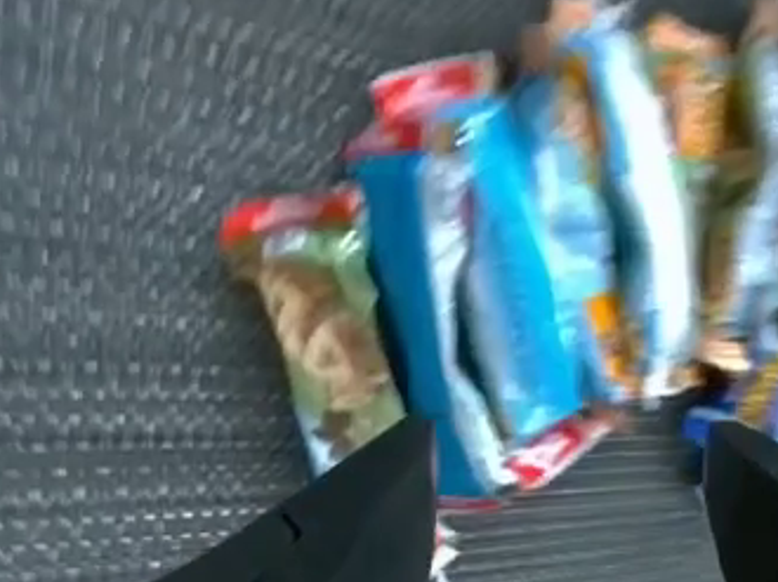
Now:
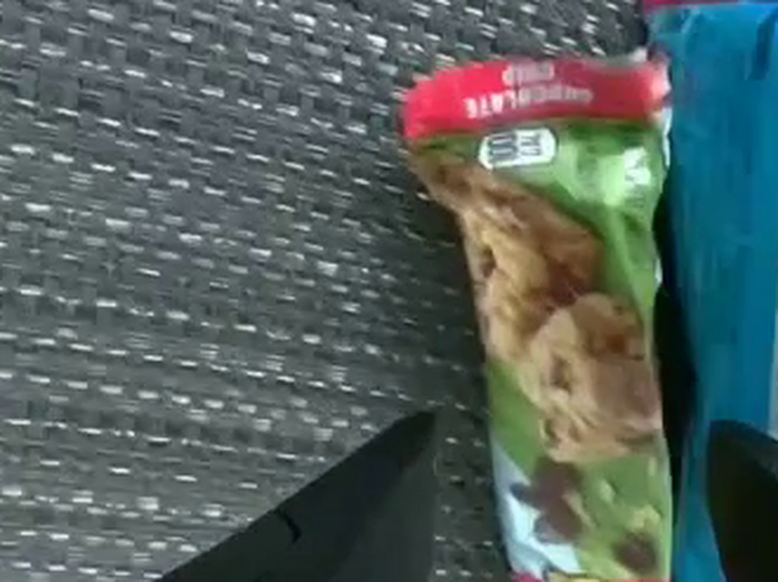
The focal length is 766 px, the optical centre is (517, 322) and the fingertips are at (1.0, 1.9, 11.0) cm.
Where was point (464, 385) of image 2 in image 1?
[276, 382]
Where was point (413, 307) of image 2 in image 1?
[237, 339]
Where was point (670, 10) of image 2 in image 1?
[355, 159]
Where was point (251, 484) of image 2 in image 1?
[146, 469]
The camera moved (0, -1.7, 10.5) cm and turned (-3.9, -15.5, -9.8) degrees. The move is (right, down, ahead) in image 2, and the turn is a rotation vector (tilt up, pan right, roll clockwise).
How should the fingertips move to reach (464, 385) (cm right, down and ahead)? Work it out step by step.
Match in image 1: (276, 382)
Lens distortion: small
With the camera's turn undone = (276, 382) rotated by (3.9, 15.5, 9.8) degrees = (488, 305)
Shift in y = 305 - 385 = -80 px
Pixels from centre = 305 - 322 = -17 px
Depth = (focal length * move down - pixels from centre * move ahead) / shift = (766 * (-1.7) - (-17) * 10.5) / (-80) = (-1302.2 - (-178.5)) / (-80) = -1123.7 / (-80) = 14.0 cm
Right of the camera = (x - centre x) * depth / focal length = (464 - 517) * 14.0 / 766 = -1.0 cm
Down from the camera = (y - centre y) * depth / focal length = (385 - 322) * 14.0 / 766 = 1.2 cm
From the fingertips = (right, down, depth) - fingertips = (-1.0, 1.2, 14.0) - (1.0, 1.9, 11.0) = (-2.0, -0.7, 3.0) cm
If I closed now, would that point be between the fingertips? no
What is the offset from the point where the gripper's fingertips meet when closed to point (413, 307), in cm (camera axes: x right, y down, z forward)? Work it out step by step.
Match in image 1: (237, 339)
Lens distortion: small
With the camera's turn undone = (237, 339) rotated by (3.9, 15.5, 9.8) degrees = (460, 259)
Shift in y = 259 - 307 = -48 px
Pixels from centre = 259 - 322 = -63 px
Depth = (focal length * move down - pixels from centre * move ahead) / shift = (766 * (-1.7) - (-63) * 10.5) / (-48) = (-1302.2 - (-661.5)) / (-48) = -640.7 / (-48) = 13.3 cm
Right of the camera = (x - centre x) * depth / focal length = (413 - 517) * 13.3 / 766 = -1.8 cm
Down from the camera = (y - centre y) * depth / focal length = (307 - 322) * 13.3 / 766 = -0.3 cm
From the fingertips = (right, down, depth) - fingertips = (-1.8, -0.3, 13.3) - (1.0, 1.9, 11.0) = (-2.8, -2.2, 2.3) cm
If I closed now, would that point be between the fingertips? no
